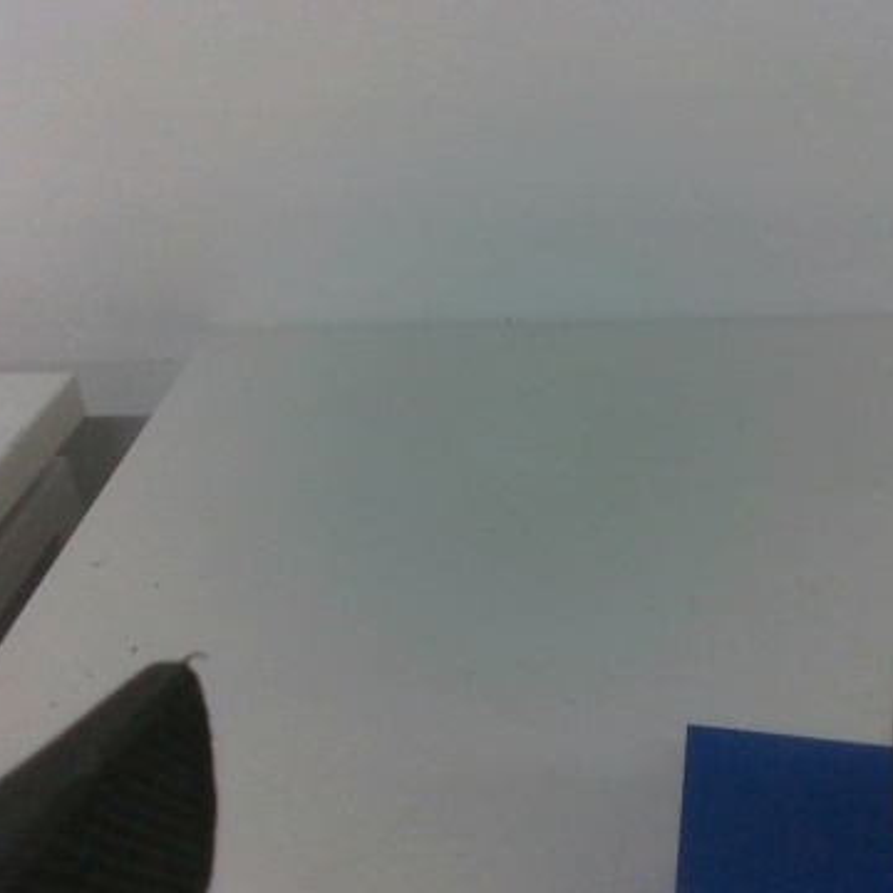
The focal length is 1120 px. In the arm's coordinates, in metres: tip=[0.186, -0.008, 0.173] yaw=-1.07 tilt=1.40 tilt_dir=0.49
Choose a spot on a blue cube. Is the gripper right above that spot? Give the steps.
Blue cube: pixel (790, 807)
Where the gripper would land: below the picture
Error right in the picture ~ 0.063 m
Error up in the picture ~ 0.097 m
Picture right, in the arm's axes = (cos(yaw), sin(yaw)) = (cos(-1.07), sin(-1.07)) = (0.480, -0.877)
Picture up, in the arm's axes = (-sin(yaw), cos(yaw)) = (0.877, 0.480)
Move = error right * picture right + error up * picture up = 0.063 * (0.480, -0.877) + 0.097 * (0.877, 0.480) = (0.115, -0.009) m
New position = tip + move = (0.186, -0.008) + (0.115, -0.009) = (0.301, -0.017) m
Length of the move = sqrt(0.115**2 + (-0.009)**2) = 0.115 m
Lined up (within 0.02 m)? 0.115 >= 0.02, so no
